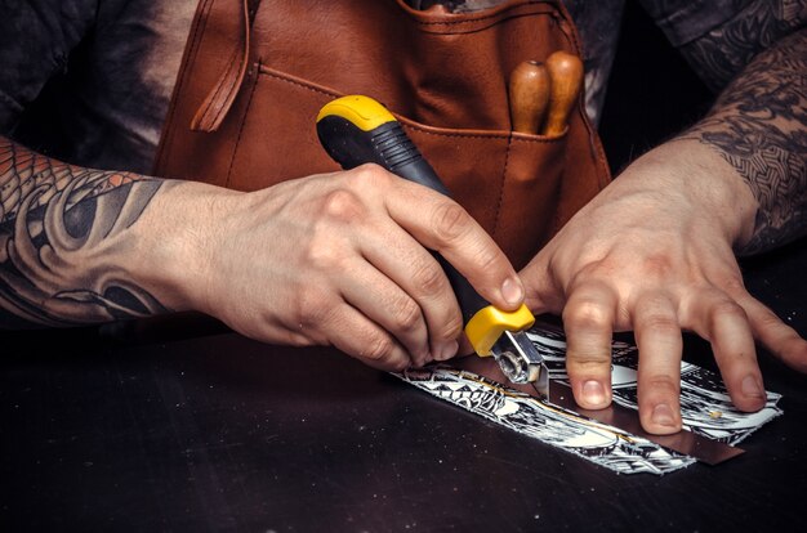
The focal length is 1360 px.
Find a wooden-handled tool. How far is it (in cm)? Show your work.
Pixel: (562, 89)
Opposite edges: (556, 134), (567, 52)
Apparent span = √((567 − 556)² + (134 − 52)²) = 83 px
Real span ≈ 4.8 cm
Depth = focal length × real span ÷ apparent span = 1360 × 4.8 ÷ 83 = 78.7 cm
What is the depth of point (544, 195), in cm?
81.2
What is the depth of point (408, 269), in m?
0.644
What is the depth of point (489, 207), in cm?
79.8
